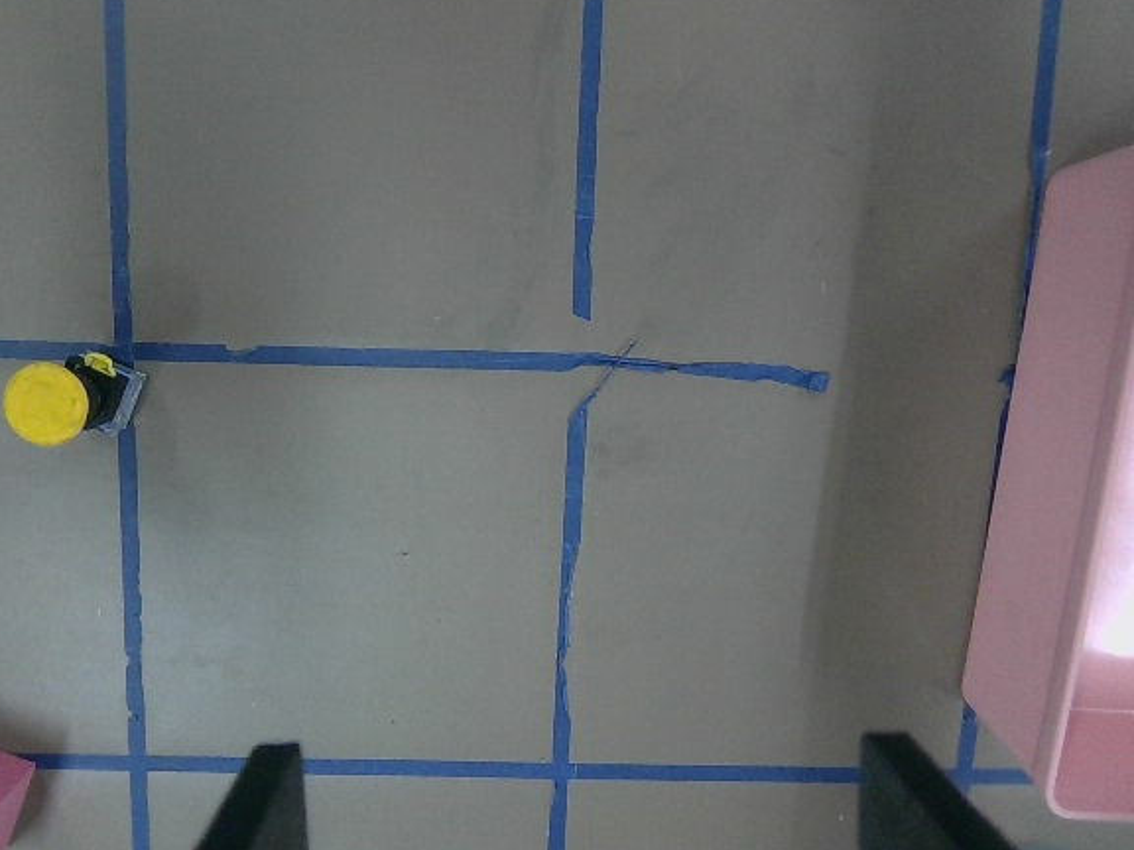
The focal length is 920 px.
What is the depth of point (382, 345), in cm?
48.2
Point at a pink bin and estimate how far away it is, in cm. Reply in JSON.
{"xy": [1048, 681], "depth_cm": 43.2}
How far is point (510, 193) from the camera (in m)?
0.47
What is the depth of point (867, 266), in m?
0.48
